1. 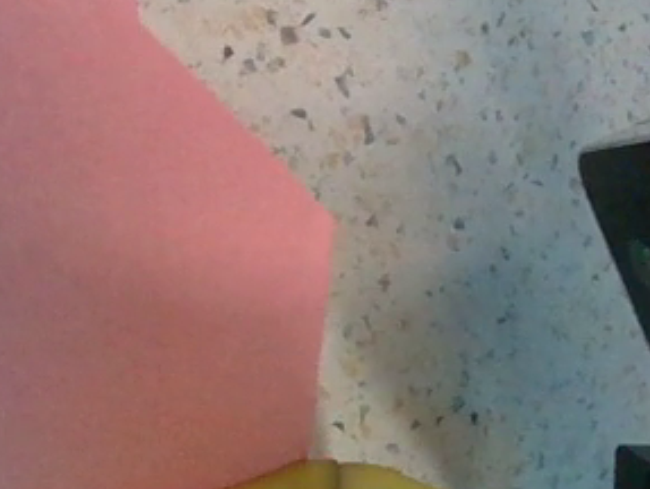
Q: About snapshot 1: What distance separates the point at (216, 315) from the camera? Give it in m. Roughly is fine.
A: 0.09m.
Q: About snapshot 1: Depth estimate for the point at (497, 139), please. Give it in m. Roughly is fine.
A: 0.16m.
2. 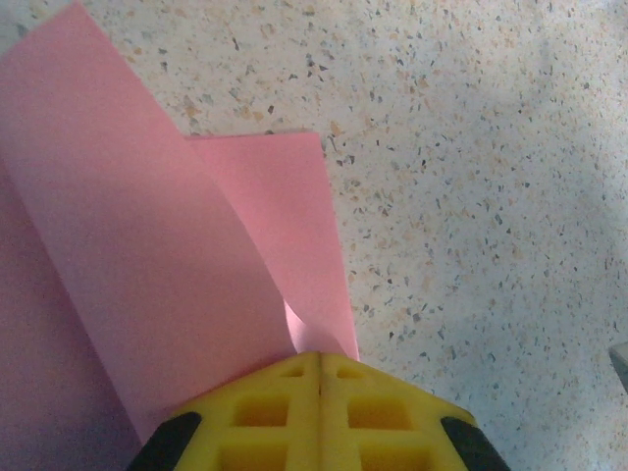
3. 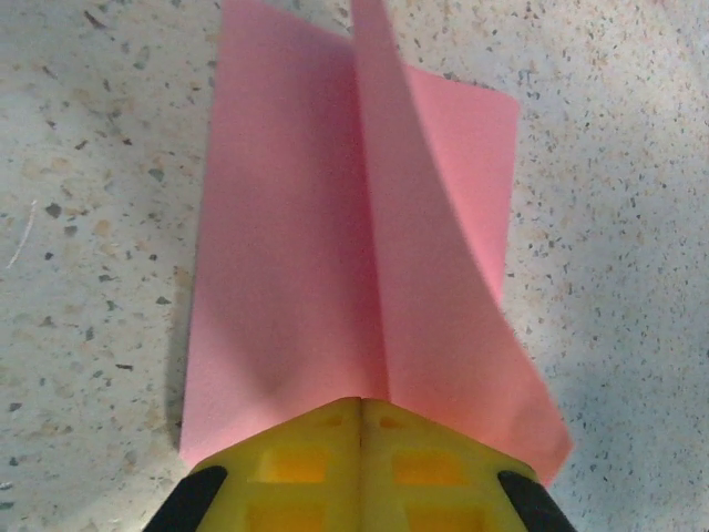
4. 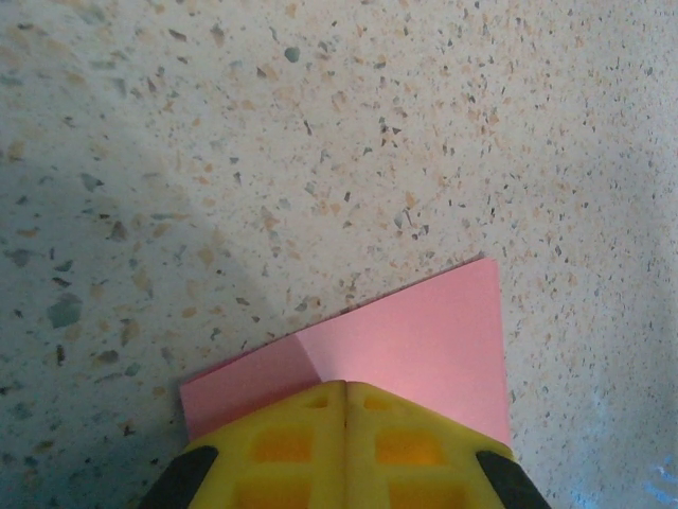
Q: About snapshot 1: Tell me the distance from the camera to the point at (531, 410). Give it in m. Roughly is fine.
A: 0.17m.
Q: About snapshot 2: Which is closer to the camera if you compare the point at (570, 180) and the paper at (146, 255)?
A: The paper at (146, 255).
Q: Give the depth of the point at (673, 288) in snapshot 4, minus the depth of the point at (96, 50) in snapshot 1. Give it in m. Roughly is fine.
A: 0.15m.
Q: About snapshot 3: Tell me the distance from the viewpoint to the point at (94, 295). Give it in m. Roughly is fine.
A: 0.08m.
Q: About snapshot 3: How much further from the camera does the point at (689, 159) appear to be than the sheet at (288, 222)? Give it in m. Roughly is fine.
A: 0.11m.
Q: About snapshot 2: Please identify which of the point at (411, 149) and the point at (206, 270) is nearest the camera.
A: The point at (206, 270).
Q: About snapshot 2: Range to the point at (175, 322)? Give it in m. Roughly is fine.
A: 0.07m.
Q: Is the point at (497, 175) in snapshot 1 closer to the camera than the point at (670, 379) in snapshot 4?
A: Yes.
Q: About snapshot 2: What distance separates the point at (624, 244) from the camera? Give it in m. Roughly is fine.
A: 0.21m.
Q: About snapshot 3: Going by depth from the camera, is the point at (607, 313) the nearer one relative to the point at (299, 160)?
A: No.
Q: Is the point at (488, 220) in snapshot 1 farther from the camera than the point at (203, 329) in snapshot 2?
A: Yes.
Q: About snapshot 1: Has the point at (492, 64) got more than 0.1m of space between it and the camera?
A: Yes.
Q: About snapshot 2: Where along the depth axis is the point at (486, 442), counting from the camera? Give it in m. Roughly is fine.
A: 0.06m.
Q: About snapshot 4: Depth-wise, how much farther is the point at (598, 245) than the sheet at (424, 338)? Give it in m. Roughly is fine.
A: 0.06m.
